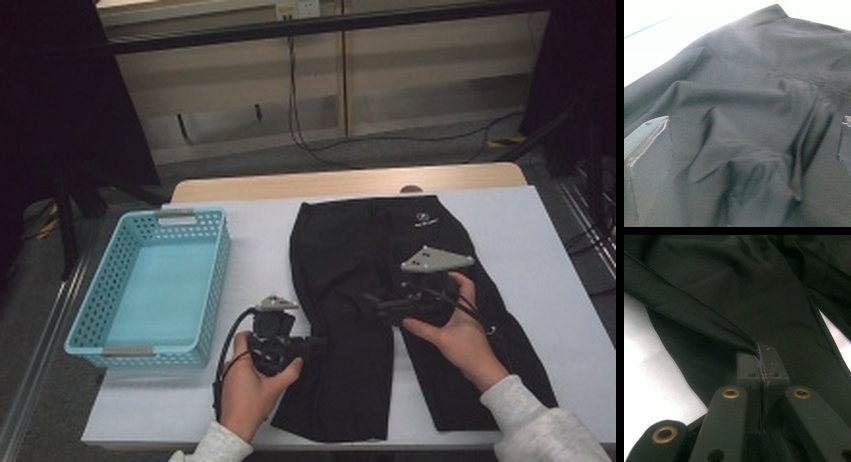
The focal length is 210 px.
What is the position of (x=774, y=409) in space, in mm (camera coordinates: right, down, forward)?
(14, 24, 80)

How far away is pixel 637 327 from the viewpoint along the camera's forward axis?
13.1 cm

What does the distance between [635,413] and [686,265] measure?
11.2 centimetres

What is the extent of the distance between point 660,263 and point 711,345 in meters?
0.077

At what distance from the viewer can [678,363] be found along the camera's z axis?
116mm

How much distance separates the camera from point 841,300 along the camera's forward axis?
0.224 metres

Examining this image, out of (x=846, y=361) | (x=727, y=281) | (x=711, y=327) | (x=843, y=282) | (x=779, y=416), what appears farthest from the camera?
(x=843, y=282)

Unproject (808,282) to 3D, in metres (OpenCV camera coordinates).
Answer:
(0.073, -0.068, 0.212)

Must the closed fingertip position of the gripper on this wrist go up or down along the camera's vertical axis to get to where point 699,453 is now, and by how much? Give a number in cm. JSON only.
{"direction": "down", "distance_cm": 1.7}

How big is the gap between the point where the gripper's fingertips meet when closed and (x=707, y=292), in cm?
7.0

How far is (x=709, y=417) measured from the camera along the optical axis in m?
0.060

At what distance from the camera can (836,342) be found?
7.81 inches

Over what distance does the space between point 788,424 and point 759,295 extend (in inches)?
5.05

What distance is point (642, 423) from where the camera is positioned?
111mm

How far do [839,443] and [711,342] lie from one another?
3.54 inches

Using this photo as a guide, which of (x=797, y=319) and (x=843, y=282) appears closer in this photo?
(x=797, y=319)

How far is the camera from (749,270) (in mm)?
177

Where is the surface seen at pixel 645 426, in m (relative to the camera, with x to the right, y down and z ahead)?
(-0.051, 0.043, 0.111)

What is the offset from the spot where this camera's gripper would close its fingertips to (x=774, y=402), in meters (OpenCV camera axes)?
(0.006, 0.013, -0.034)

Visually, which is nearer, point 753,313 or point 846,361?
point 753,313

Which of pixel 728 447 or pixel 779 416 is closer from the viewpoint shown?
pixel 728 447

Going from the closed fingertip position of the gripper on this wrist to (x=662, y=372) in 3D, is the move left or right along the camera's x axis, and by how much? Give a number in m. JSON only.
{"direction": "left", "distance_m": 0.054}

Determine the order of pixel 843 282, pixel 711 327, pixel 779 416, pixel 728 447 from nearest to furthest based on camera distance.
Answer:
pixel 728 447, pixel 779 416, pixel 711 327, pixel 843 282

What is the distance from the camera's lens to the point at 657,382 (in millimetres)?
123

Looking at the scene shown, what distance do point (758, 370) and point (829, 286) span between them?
0.584 feet

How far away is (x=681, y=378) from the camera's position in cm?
11.8
